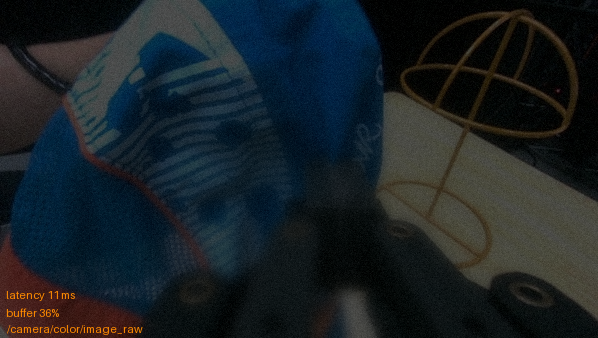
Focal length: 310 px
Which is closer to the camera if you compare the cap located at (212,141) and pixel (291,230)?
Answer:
Pixel (291,230)
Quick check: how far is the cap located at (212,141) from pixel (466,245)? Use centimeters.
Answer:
38.1 centimeters
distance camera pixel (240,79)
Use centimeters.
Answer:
11.5 centimeters
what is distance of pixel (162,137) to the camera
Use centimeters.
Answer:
9.8 centimeters
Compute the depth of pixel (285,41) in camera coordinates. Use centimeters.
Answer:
10.0 centimeters
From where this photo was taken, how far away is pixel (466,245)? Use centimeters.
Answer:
38.1 centimeters
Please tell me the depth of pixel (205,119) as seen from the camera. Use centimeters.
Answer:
9.8 centimeters
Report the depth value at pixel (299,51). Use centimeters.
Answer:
10.4 centimeters
